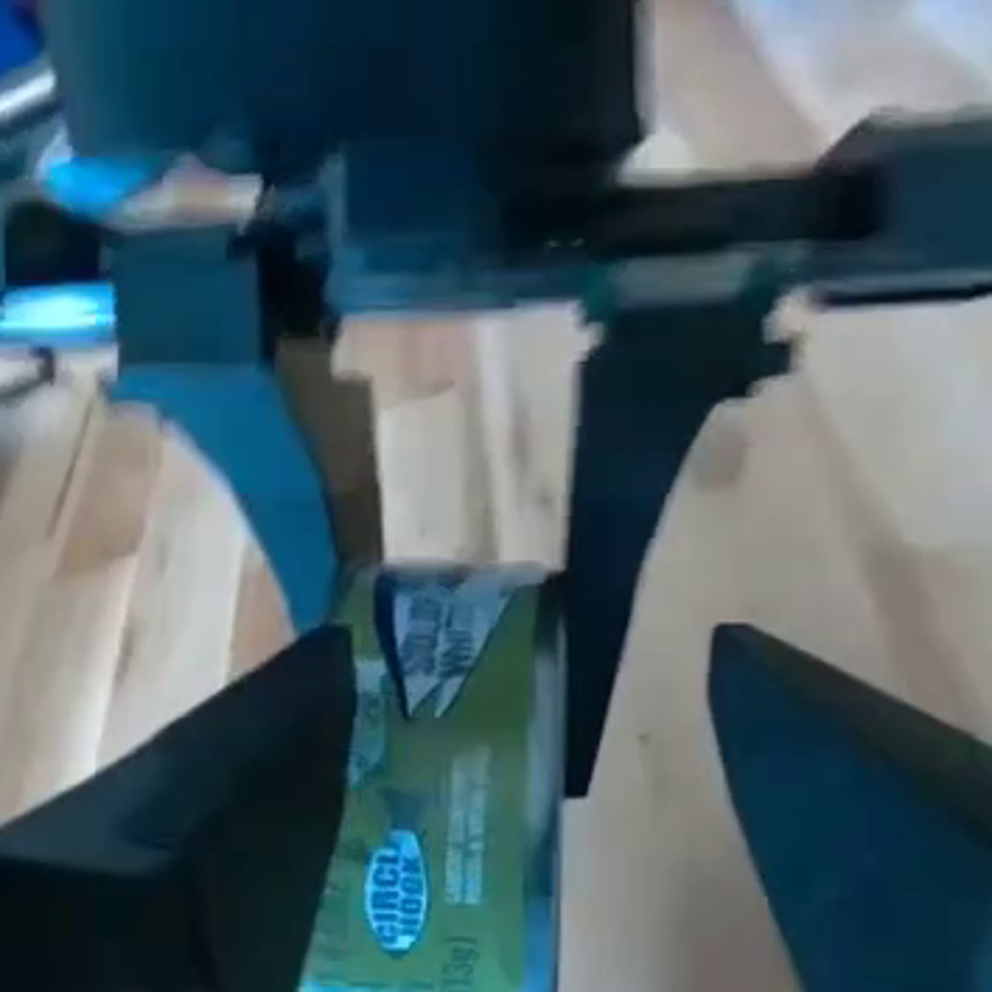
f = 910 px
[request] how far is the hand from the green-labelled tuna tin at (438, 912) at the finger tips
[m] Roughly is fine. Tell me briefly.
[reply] roughly 0.03 meters
